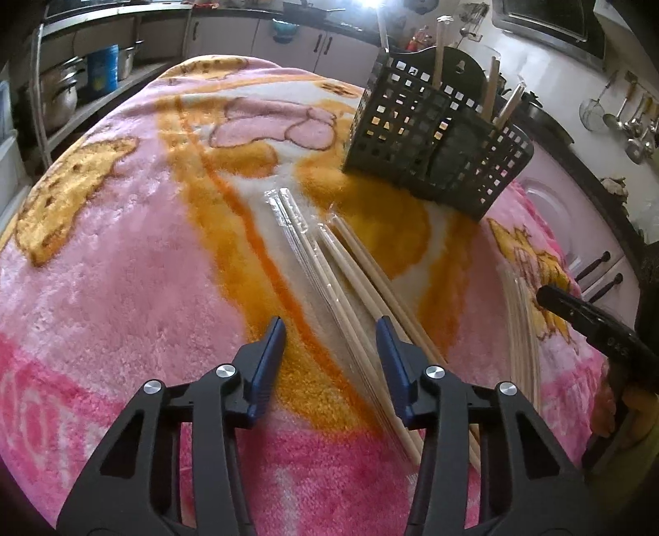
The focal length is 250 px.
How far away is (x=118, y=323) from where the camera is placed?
0.303 ft

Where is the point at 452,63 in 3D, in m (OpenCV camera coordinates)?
(0.133, -0.214, 0.185)

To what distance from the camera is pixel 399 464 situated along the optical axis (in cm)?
9.4

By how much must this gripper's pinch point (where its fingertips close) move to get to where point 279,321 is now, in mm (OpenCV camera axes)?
(-23, -8, -17)

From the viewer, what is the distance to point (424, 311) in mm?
158

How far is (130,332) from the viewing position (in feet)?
0.305

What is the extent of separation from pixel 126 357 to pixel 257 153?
0.616ft

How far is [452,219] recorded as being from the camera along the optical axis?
0.791ft

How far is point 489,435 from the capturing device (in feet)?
0.179

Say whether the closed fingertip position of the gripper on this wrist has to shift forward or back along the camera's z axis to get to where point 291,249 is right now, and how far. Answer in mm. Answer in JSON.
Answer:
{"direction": "forward", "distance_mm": 24}

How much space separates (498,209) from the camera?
31.7 cm

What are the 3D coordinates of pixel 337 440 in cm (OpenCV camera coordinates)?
(0.4, 8.2, 9.7)

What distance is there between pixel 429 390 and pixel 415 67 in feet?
0.933

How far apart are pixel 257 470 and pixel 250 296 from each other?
3.46 inches

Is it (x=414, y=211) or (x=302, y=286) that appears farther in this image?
(x=414, y=211)

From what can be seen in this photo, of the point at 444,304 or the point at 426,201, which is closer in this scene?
the point at 444,304

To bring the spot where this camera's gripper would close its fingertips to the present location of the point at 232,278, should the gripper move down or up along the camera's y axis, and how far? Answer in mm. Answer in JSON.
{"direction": "up", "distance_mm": 26}

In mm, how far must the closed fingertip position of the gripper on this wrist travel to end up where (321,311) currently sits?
11

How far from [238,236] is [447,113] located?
0.197 m

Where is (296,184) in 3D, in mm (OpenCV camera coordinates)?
(-25, -61, 191)

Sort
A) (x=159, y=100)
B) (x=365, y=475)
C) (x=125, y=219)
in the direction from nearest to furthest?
1. (x=365, y=475)
2. (x=125, y=219)
3. (x=159, y=100)

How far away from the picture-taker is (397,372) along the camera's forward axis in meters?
0.083

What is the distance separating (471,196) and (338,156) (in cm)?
15.1

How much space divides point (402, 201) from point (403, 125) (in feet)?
0.233

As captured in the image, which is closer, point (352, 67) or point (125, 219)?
point (125, 219)

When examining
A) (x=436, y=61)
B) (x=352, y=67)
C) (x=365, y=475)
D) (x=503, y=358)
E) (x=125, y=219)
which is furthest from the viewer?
(x=352, y=67)

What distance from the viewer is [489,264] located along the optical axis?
8.63 inches
